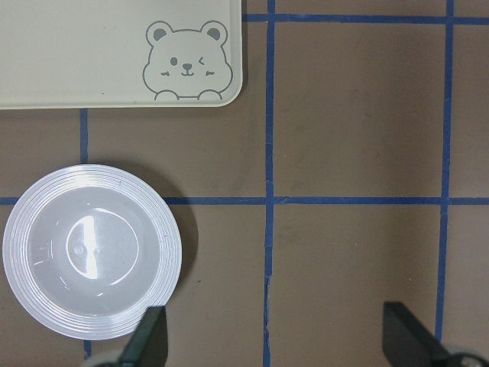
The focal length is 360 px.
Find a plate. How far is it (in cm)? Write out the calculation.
Location: (92, 244)
Opposite edges: (23, 306), (158, 195)
Size in the image = √((158 − 23)² + (306 − 195)²) = 175 px
Physical size ≈ 22.3 cm
Depth = focal length × physical size / size in the image = 360 × 22.3 / 175 = 45.9 cm
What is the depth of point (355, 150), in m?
0.474
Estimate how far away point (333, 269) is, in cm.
48.4
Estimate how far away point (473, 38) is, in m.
0.467
